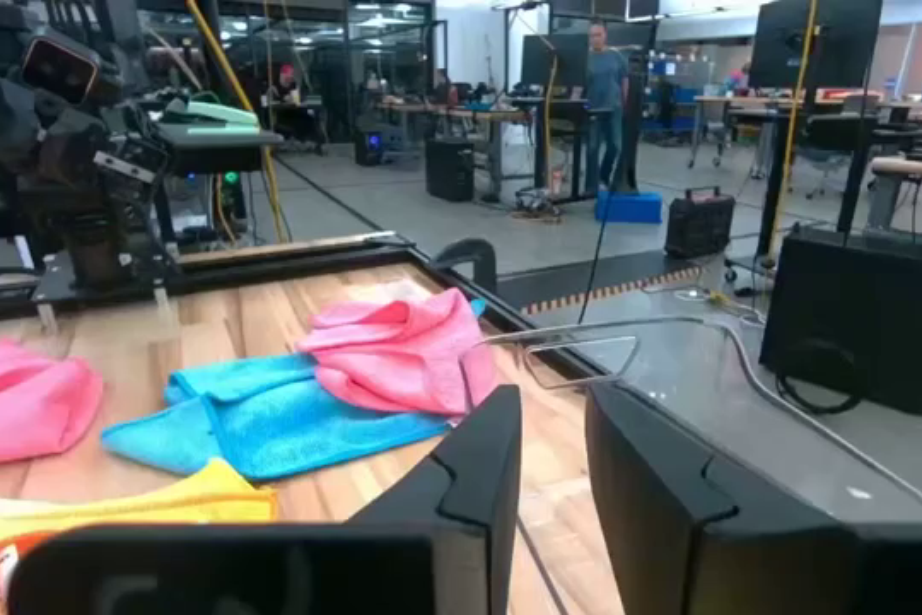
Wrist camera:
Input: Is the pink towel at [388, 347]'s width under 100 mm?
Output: No.
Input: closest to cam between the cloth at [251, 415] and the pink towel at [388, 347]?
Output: the cloth
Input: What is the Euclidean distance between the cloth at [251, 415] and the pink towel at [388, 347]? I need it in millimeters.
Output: Best guess: 122 mm.
